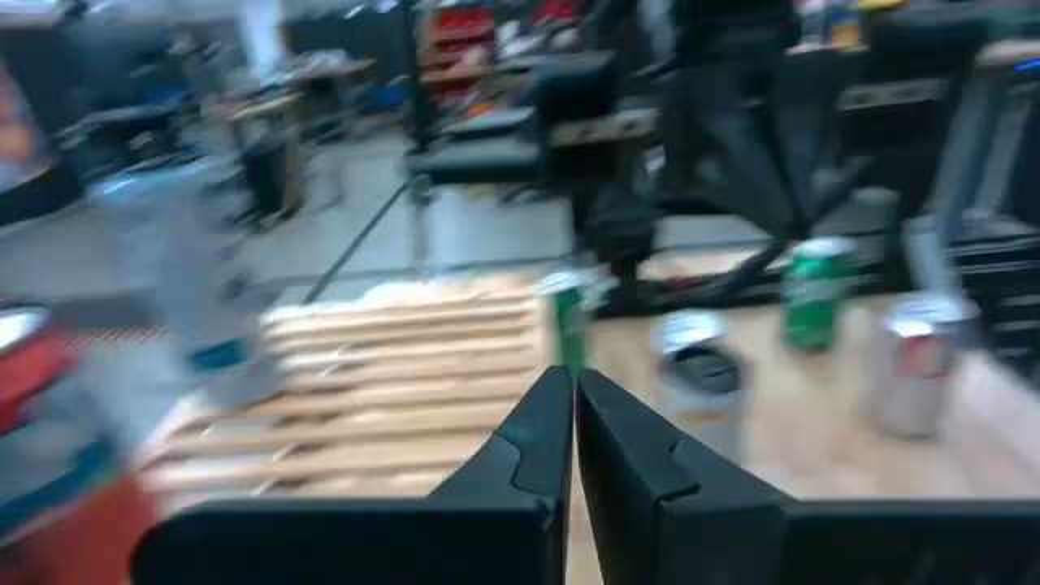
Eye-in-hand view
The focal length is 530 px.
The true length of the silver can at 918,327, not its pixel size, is 13 cm.
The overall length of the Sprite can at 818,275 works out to 13 cm.
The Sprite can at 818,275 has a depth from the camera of 56 cm.
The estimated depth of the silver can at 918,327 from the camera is 44 cm.
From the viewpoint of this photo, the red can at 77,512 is 19 cm away.
